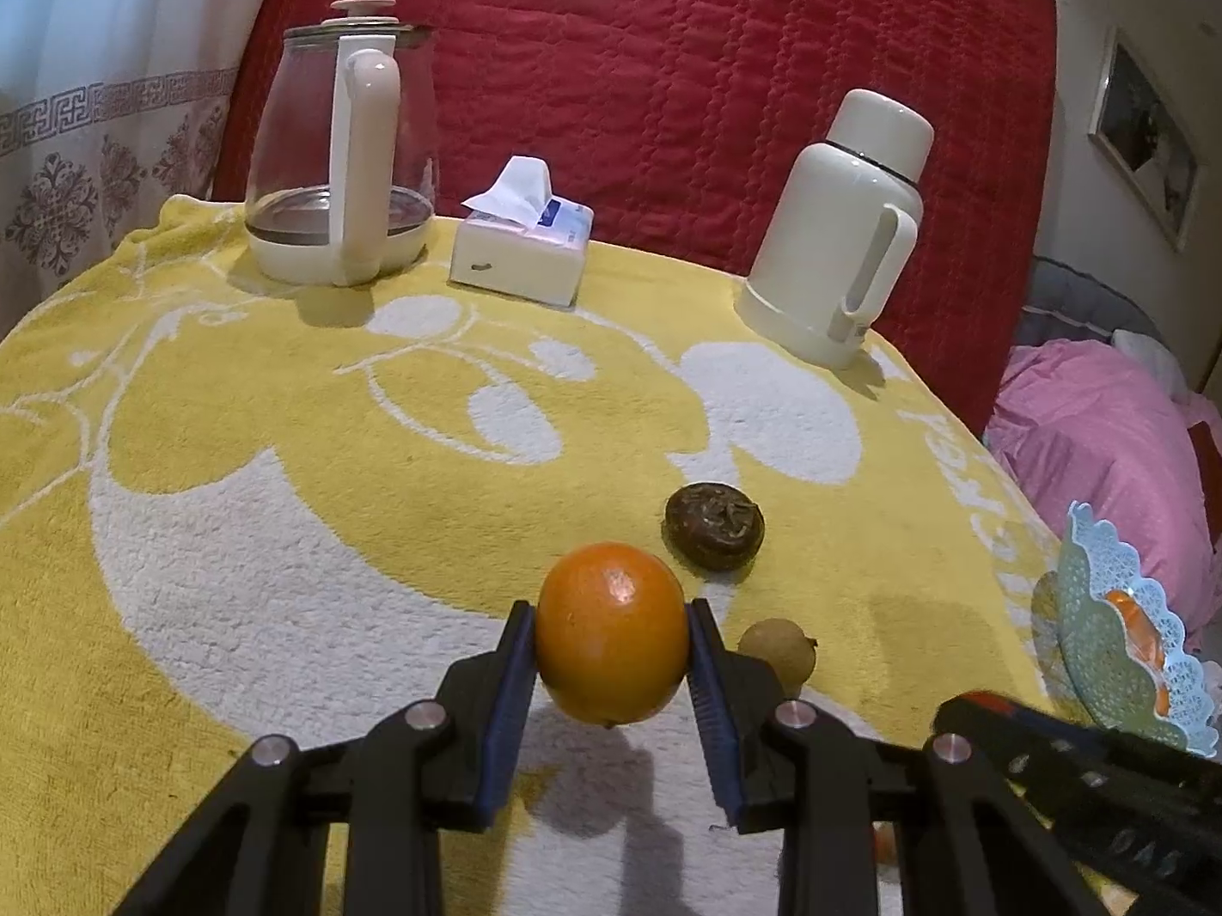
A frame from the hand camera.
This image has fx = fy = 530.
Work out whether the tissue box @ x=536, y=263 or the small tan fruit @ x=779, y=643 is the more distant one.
the tissue box
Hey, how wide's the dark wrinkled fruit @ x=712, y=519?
42 millimeters
